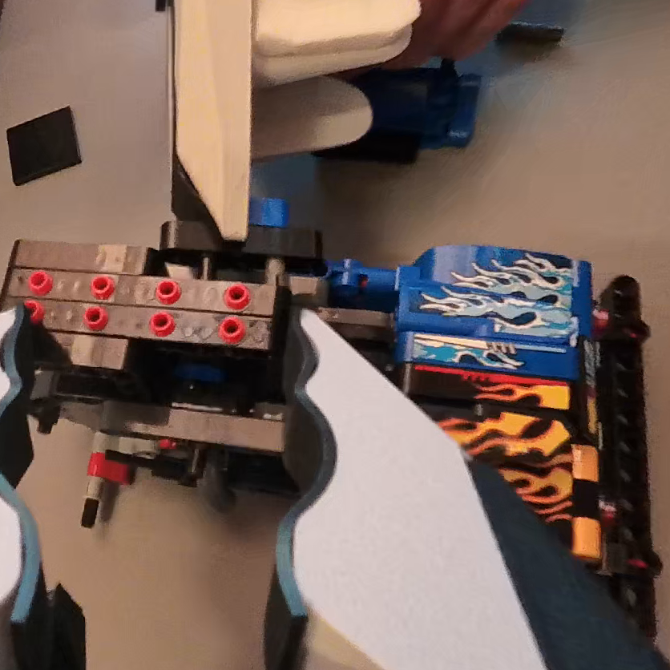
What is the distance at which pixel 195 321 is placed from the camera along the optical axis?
0.465 ft

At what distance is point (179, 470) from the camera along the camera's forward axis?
0.18m

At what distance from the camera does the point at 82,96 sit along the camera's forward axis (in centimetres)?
28.7

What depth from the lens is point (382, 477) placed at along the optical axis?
9.2 centimetres

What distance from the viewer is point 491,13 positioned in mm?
225

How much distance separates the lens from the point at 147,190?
0.26 meters

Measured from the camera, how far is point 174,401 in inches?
6.24

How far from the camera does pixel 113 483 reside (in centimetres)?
21.0
